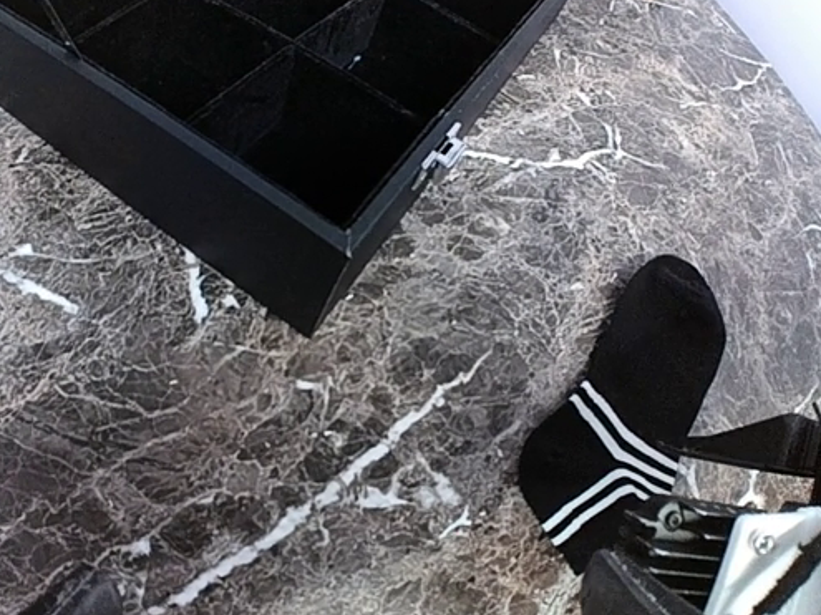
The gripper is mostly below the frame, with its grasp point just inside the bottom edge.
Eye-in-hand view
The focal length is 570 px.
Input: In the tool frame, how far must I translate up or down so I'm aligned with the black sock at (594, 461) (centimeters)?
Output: Shift 8.0 centimeters down.
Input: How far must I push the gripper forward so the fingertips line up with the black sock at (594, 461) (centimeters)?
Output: The black sock at (594, 461): 12.8 centimeters.
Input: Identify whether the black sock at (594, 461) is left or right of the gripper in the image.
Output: Hmm, right.
